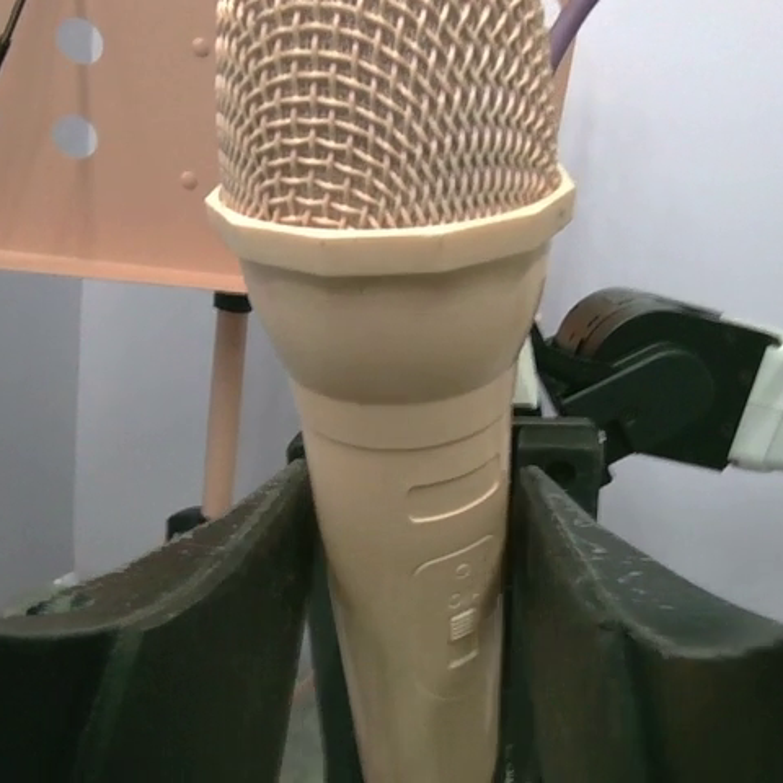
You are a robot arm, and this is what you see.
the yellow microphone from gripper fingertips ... 7.8 cm
